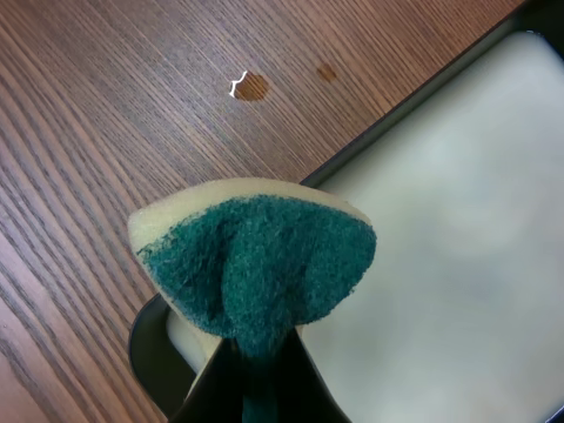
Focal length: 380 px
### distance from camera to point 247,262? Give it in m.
0.077m

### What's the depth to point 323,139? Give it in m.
0.206m

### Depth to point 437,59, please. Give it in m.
0.213m

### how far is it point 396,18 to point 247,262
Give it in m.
0.191m

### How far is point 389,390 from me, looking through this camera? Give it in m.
0.201m

